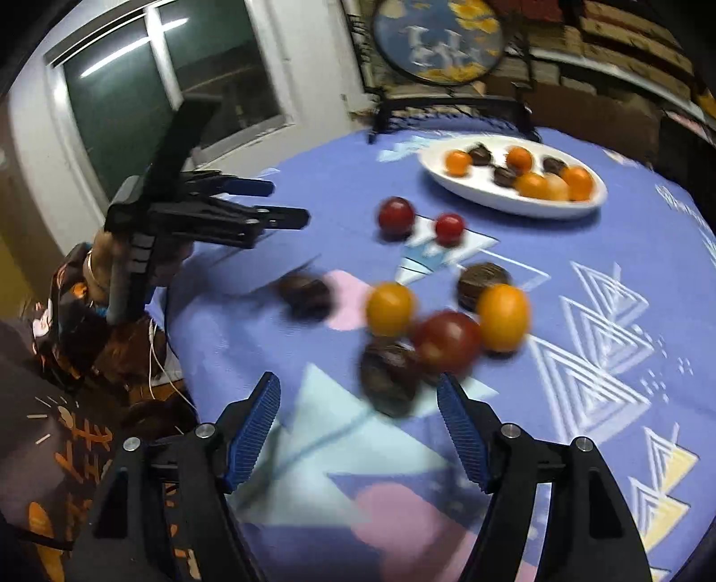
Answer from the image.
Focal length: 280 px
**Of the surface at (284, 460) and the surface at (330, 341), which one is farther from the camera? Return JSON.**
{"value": "surface at (330, 341)"}

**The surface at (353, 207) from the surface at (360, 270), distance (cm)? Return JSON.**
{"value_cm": 12.4}

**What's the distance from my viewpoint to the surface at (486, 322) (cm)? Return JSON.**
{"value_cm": 14.4}

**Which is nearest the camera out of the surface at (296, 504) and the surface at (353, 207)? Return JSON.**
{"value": "surface at (296, 504)"}

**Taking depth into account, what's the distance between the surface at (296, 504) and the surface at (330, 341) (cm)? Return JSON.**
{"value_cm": 11.0}

